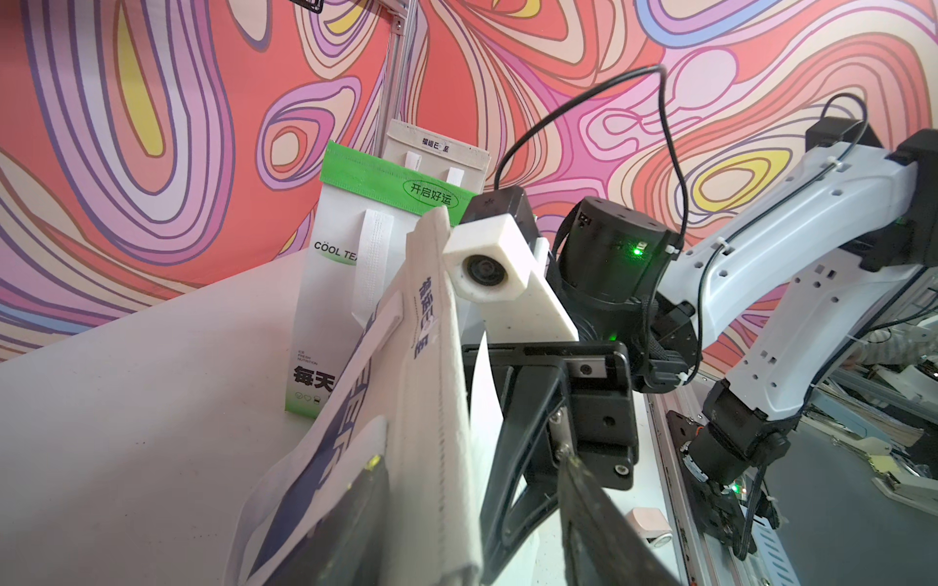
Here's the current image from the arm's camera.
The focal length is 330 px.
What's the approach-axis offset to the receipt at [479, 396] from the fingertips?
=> About 3.8 cm, forward only.
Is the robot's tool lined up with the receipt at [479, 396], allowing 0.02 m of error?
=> Yes
